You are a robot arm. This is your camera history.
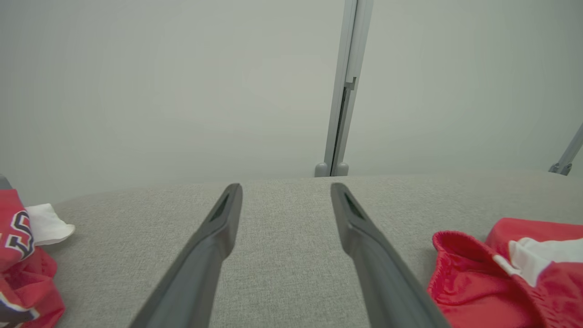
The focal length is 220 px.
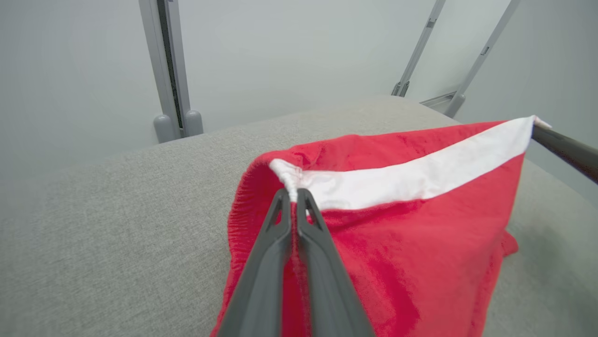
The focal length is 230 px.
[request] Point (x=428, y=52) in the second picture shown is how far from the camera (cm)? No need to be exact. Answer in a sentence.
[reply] The depth of point (x=428, y=52) in the second picture shown is 107 cm.
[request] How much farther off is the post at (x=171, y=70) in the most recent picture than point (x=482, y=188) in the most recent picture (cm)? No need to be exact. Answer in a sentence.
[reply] The additional distance from the camera to the post at (x=171, y=70) in the most recent picture, beyond point (x=482, y=188) in the most recent picture, is 31 cm.
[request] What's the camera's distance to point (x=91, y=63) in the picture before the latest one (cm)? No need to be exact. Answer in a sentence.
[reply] The distance between the lens and point (x=91, y=63) in the picture before the latest one is 51 cm.
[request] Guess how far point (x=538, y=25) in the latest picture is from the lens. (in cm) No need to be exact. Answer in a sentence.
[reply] Point (x=538, y=25) in the latest picture sits 78 cm from the camera.
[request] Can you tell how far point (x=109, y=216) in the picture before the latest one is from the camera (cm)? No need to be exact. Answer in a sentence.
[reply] From where the picture was taken, point (x=109, y=216) in the picture before the latest one is about 29 cm away.
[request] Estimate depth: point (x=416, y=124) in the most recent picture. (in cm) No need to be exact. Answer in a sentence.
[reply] The distance from the camera to point (x=416, y=124) in the most recent picture is 45 cm.
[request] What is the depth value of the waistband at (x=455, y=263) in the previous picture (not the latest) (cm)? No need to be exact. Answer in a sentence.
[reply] The picture puts the waistband at (x=455, y=263) in the previous picture (not the latest) at a depth of 22 cm.
